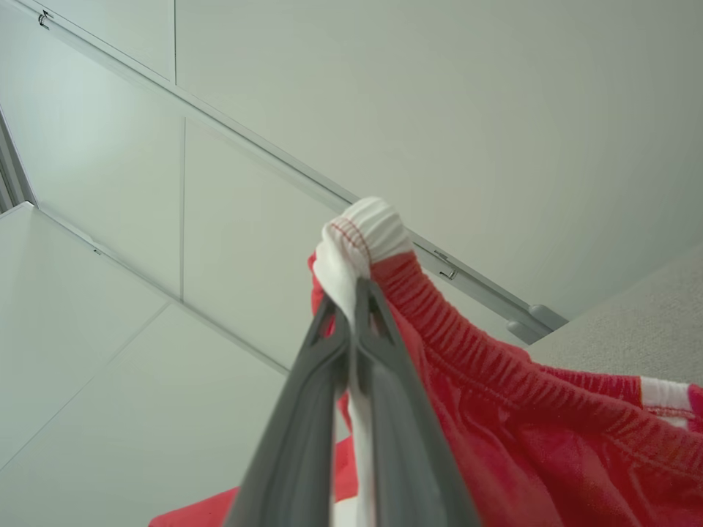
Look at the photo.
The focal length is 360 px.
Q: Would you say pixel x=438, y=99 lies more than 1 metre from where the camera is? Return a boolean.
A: false
